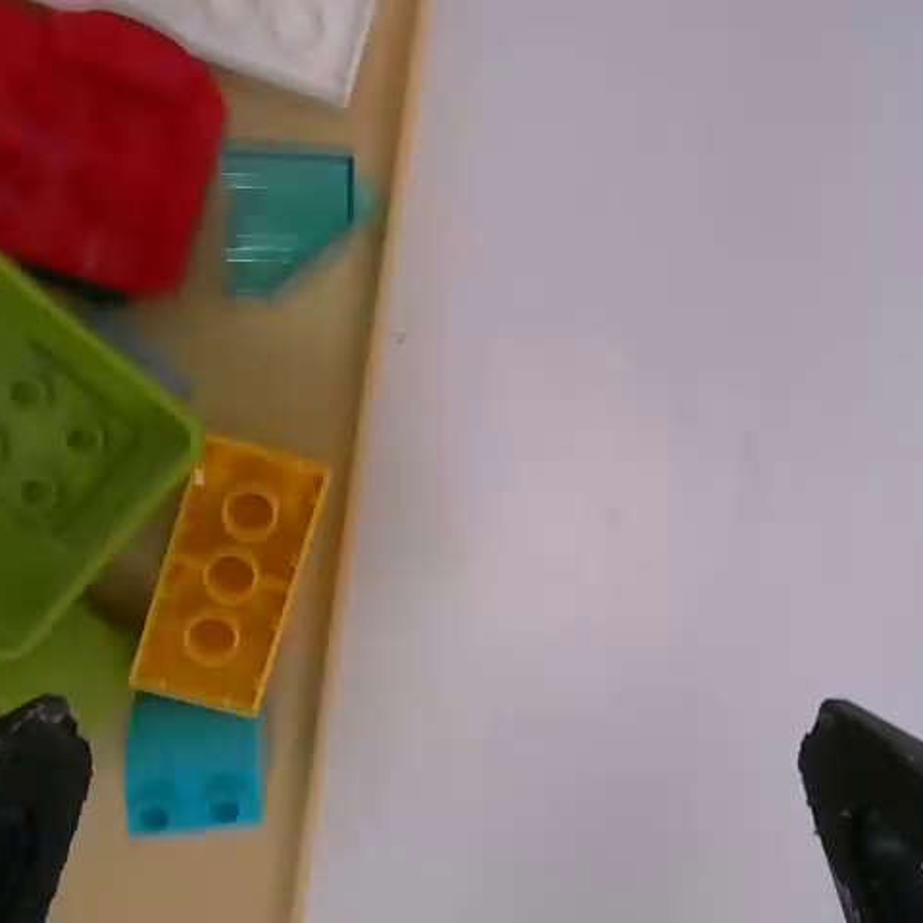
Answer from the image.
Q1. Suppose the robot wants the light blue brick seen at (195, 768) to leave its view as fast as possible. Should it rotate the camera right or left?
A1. Right

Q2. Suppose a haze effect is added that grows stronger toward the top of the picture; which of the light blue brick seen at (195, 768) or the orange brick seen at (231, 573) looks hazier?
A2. The orange brick

